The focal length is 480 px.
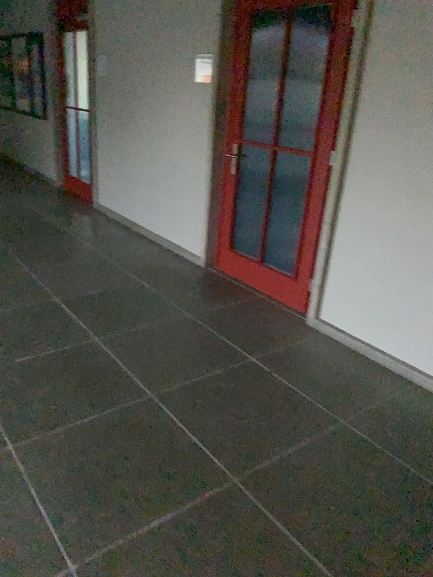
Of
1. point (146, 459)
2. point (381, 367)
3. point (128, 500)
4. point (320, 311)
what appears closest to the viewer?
point (128, 500)

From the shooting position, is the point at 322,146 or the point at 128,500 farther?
the point at 322,146

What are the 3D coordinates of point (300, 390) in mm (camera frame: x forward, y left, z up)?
(2574, -453, -580)

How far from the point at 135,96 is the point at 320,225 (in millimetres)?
2648

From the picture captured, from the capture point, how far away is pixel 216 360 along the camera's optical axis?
110 inches

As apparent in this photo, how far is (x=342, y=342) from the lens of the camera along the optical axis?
3084mm

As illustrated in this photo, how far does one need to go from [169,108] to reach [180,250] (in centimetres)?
128

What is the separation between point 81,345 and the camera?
2.84 metres

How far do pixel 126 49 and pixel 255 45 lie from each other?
1311mm

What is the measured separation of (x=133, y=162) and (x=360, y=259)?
2875 millimetres

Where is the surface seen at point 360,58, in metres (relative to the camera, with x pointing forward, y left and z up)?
(2.73, -0.83, 1.27)

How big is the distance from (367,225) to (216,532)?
1889 mm

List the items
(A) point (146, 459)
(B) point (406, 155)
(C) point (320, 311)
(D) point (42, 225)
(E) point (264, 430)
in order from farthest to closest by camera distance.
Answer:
1. (D) point (42, 225)
2. (C) point (320, 311)
3. (B) point (406, 155)
4. (E) point (264, 430)
5. (A) point (146, 459)

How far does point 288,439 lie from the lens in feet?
7.19

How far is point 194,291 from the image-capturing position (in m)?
3.71

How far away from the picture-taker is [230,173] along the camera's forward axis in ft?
12.7

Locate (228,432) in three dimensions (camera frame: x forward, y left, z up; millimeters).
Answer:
(2217, -56, -698)

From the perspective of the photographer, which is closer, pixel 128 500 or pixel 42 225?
pixel 128 500

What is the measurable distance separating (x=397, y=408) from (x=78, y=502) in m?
1.61

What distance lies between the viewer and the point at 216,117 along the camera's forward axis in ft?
12.6

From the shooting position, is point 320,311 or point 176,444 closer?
point 176,444

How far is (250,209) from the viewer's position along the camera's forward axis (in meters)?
3.76

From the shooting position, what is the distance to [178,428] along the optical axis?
2225mm
